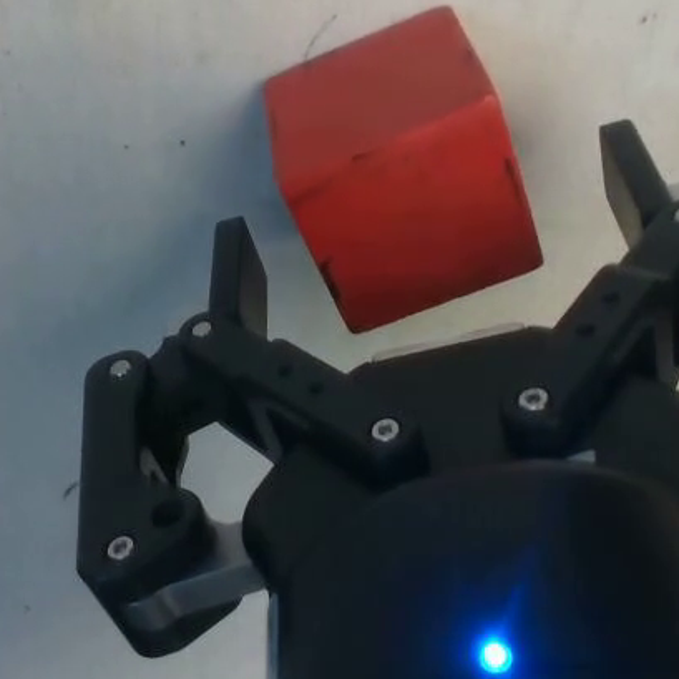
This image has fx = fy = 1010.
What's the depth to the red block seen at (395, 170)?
0.214 m
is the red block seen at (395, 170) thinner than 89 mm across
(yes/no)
yes
